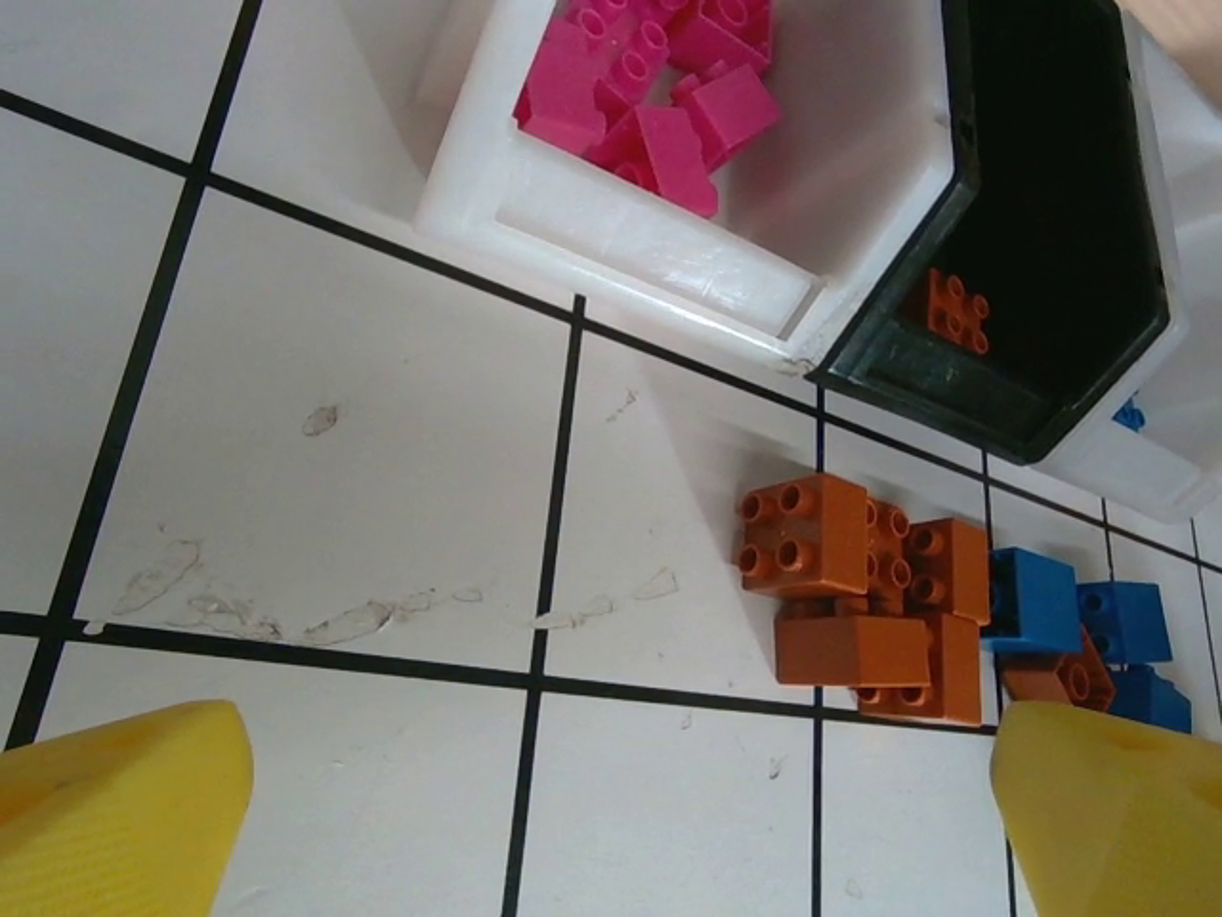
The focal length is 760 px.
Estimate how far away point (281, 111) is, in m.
0.181
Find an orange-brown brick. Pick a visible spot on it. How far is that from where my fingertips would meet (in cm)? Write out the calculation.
Where the fingertips would meet: pixel (618, 738), depth ~ 9.4 cm
Orange-brown brick: pixel (804, 526), depth ~ 21.4 cm
Forward = object depth - fingertip depth = 21.4 - 9.4 = 12.0 cm
Right of the fingertips ~ 5.4 cm
Down from the fingertips ~ -1.6 cm
Straight-line distance = sqrt(forward**2 + right**2 + down**2) = sqrt(12.0**2 + 5.4**2 + (-1.6)**2) = 13.3 cm
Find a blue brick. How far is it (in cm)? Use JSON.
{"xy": [1148, 698], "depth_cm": 29.0}
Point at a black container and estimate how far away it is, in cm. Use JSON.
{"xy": [1041, 224], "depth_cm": 29.2}
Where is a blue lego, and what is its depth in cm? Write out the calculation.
Location: (1033, 587)
Edges: (1032, 553), (1032, 652)
Size in the image = 652 - 553 = 99 px
Physical size ~ 3.4 cm
Depth = focal length * physical size / size in the image = 760 * 3.4 / 99 = 26.1 cm
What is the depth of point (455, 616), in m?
0.179
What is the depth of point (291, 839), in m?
0.150
